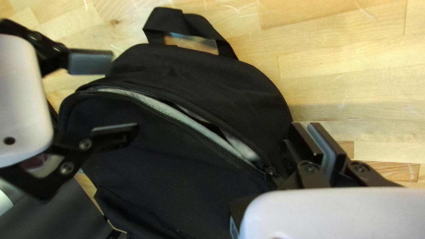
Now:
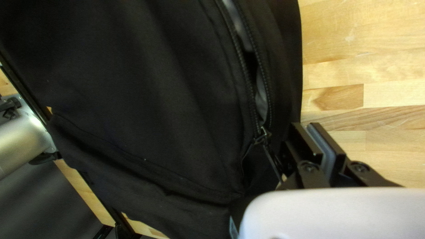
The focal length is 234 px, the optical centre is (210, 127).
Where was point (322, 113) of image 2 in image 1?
hidden
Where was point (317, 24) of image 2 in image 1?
[314, 92]
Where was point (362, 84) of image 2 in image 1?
[352, 141]
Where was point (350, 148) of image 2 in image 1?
hidden
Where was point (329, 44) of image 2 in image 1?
[324, 108]
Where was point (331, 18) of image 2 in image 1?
[326, 89]
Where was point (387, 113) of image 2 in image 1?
[374, 166]
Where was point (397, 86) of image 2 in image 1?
[383, 146]
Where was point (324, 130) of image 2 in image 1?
on the gripper
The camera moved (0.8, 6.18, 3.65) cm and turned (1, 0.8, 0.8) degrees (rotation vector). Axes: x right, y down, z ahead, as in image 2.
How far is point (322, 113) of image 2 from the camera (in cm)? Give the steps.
In image 1: hidden, so can't triangulate
Depth ≈ 26.6 cm
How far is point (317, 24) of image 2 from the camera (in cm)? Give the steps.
In image 1: (314, 92)
Lens distortion: small
With the camera's turn undone = (314, 92) rotated by (-1, -0.8, -0.8) degrees = (309, 95)
Parallax in y = 95 − 24 = 71 px
Pixels from centre = 95 − 127 = -32 px
Depth = (focal length × move down − pixels from centre × move ahead) / parallax = (234 × 6.18 − (-32) × 3.65) / 71 = (1446.12 − (-116.8)) / 71 = 1562.92 / 71 = 22.0 cm
